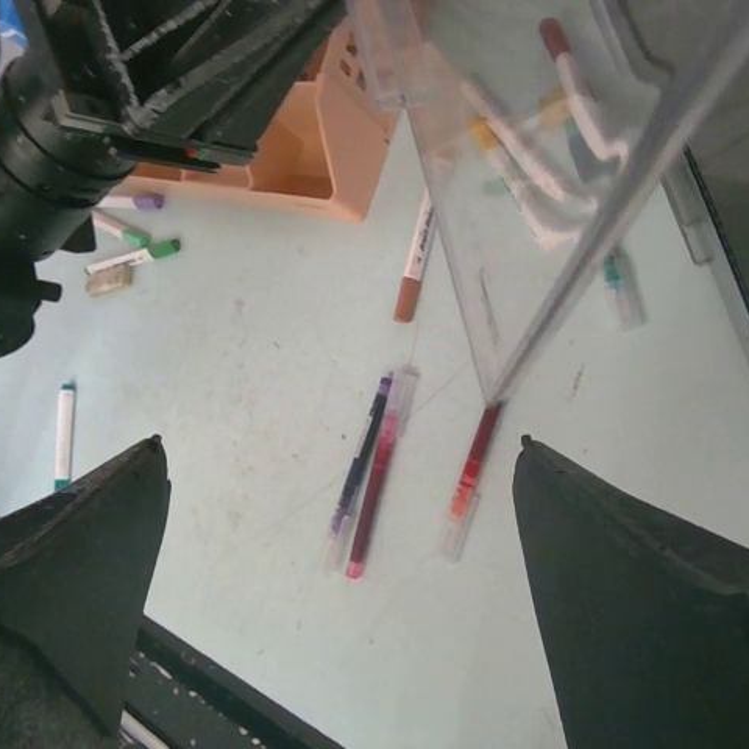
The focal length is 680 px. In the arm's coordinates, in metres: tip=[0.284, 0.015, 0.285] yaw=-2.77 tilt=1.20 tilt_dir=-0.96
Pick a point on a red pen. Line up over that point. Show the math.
Red pen: at (403, 378)
Spot straight below the gripper: (604, 503)
Gap right in the picture: about -0.124 m
Gap up in the picture: about 0.088 m
Picture right, in the arm's axes = (cos(yaw), sin(yaw)) = (cos(-2.77), sin(-2.77)) = (-0.932, -0.363)
Picture up, in the arm's axes = (-sin(yaw), cos(yaw)) = (0.363, -0.932)
Move = gap right * picture right + gap up * picture up = -0.124 * (-0.932, -0.363) + 0.088 * (0.363, -0.932) = (0.148, -0.037) m
Target = tip + move = (0.284, 0.015) + (0.148, -0.037) = (0.432, -0.022) m
Length of the move = sqrt(0.148^2 + (-0.037)^2) = 0.153 m
Lined up already (within 0.02 m)? 0.153 >= 0.02, so no
